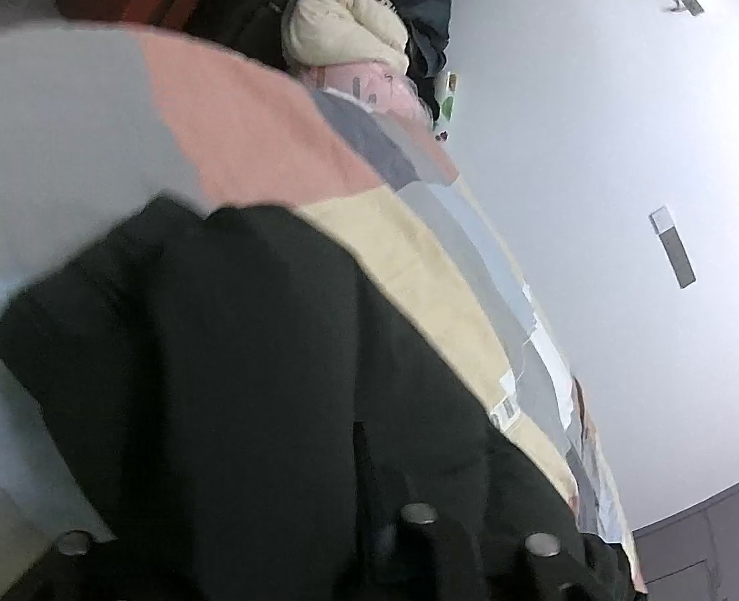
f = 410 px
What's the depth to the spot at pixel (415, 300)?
11.6 inches, roughly.
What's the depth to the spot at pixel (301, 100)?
13.0 inches, roughly.
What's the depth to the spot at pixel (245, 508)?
3.2 inches, roughly.
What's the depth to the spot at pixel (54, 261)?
3.9 inches, roughly.
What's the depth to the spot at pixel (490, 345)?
15.3 inches, roughly.
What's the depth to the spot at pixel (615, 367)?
59.9 inches, roughly.
